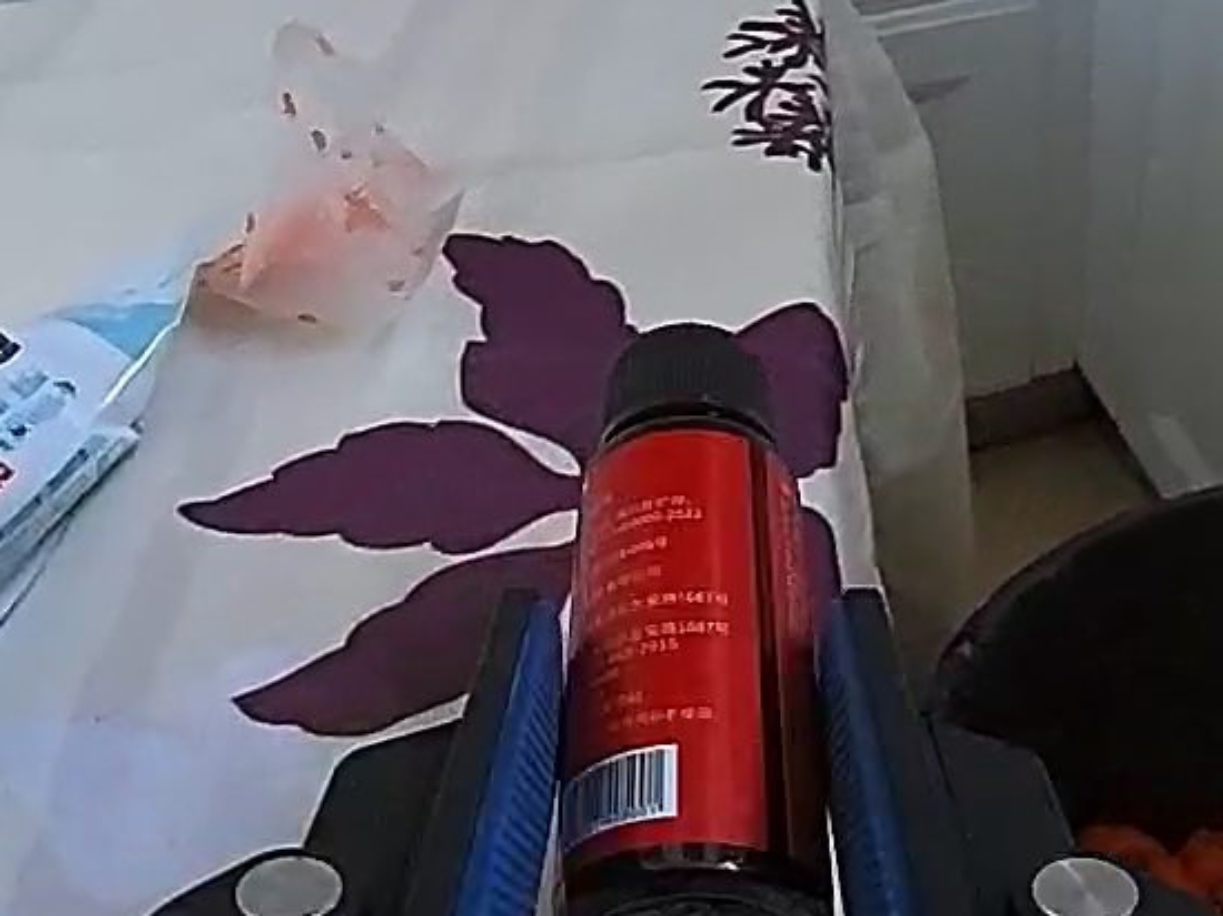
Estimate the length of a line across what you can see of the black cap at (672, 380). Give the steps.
Real size: about 1.7 cm
Edges: (610, 380), (768, 382)
Size in pixels = sqrt((768 - 610)^2 + (382 - 380)^2) = 158 px
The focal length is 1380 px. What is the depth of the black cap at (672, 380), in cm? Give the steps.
Distance = focal length * real size / size in pixels = 1380 * 1.7 / 158 = 14.8 cm
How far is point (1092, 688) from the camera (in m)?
0.42
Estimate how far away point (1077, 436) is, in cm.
97.9
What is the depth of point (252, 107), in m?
0.33
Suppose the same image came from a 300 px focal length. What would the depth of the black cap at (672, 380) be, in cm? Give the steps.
Distance = focal length * real size / size in pixels = 300 * 1.7 / 158 = 3.2 cm
